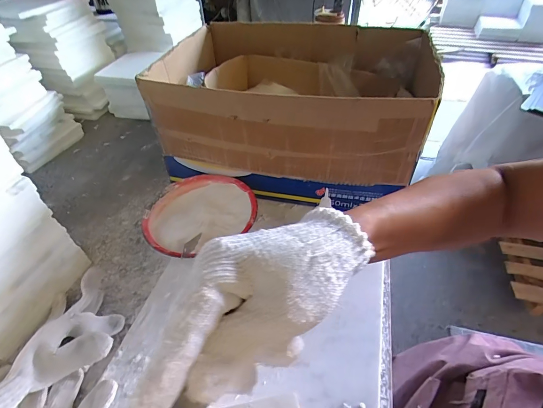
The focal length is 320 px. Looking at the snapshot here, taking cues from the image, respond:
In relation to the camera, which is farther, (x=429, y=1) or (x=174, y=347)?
(x=429, y=1)

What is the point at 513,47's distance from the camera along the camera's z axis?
2079 mm

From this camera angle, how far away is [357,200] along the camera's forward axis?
1.642ft

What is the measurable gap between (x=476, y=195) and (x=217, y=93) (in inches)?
12.65

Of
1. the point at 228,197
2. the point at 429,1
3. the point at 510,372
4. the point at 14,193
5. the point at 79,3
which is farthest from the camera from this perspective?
the point at 429,1

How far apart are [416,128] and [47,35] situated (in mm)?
740

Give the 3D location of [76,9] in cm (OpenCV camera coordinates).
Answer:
(-42.6, -42.5, 69.3)

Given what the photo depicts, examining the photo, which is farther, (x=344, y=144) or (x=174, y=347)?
(x=344, y=144)

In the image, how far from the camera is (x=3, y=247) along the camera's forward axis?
359 millimetres

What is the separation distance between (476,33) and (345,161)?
2273mm

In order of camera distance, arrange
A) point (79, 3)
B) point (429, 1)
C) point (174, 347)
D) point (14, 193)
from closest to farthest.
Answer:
1. point (174, 347)
2. point (14, 193)
3. point (79, 3)
4. point (429, 1)

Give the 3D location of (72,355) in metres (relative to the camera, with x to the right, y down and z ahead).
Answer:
(-0.221, 0.167, 0.352)

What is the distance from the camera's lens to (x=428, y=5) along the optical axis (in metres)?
2.064

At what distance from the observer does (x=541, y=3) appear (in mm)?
2018

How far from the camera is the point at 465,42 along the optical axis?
206.4cm

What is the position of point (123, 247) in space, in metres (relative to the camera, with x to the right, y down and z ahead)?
(-0.238, 0.071, 0.510)

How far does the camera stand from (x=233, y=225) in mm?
481

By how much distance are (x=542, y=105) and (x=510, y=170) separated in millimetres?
1123

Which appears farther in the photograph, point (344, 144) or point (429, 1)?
point (429, 1)

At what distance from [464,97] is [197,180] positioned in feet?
7.108

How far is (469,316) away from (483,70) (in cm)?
170.0

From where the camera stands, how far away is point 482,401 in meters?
0.331

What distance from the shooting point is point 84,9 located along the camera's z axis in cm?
71.5
